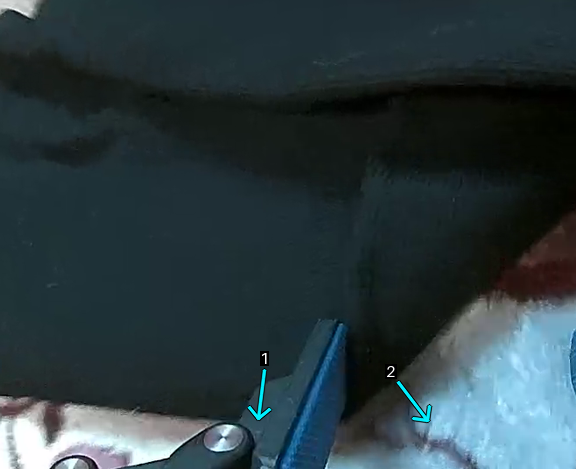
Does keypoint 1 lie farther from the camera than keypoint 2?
Nope
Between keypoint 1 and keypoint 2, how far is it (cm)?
Approx. 5 centimeters
